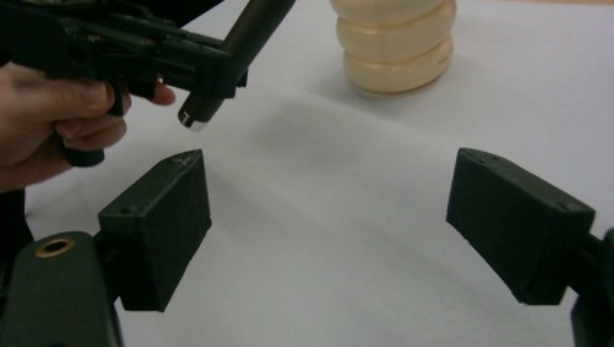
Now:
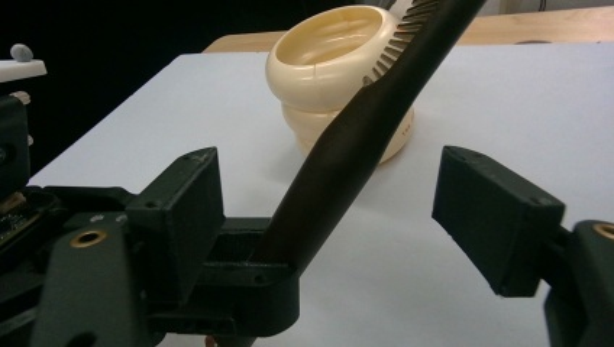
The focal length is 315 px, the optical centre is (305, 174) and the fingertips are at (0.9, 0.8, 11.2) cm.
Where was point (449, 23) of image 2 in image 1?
out of view
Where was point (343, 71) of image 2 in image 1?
out of view
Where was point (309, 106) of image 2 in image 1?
[359, 18]
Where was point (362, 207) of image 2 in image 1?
[389, 119]
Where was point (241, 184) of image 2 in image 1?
[286, 96]
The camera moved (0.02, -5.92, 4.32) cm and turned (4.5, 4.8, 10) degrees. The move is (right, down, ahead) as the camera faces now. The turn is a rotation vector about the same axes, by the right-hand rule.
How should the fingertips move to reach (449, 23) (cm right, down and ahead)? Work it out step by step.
Match in image 1: out of view, so can't triangulate
Depth by eye ≈ 9.1 cm
Right of the camera = (x − centre x) × depth / focal length = (449 − 305) × 9.1 / 315 = 4.2 cm
Down from the camera = (y − centre y) × depth / focal length = (23 − 174) × 9.1 / 315 = -4.4 cm
From the fingertips = (right, down, depth) − fingertips = (4.2, -4.4, 9.1) − (0.9, 0.8, 11.2) = (3.3, -5.2, -2.1) cm
Between the fingers? no
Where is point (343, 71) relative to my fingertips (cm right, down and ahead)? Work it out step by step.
Match in image 1: out of view, so can't triangulate
Depth by eye ≈ 19.1 cm
Right of the camera = (x − centre x) × depth / focal length = (343 − 305) × 19.1 / 315 = 2.3 cm
Down from the camera = (y − centre y) × depth / focal length = (71 − 174) × 19.1 / 315 = -6.2 cm
From the fingertips = (right, down, depth) − fingertips = (2.3, -6.2, 19.1) − (0.9, 0.8, 11.2) = (1.4, -7.0, 7.9) cm
Between the fingers? no
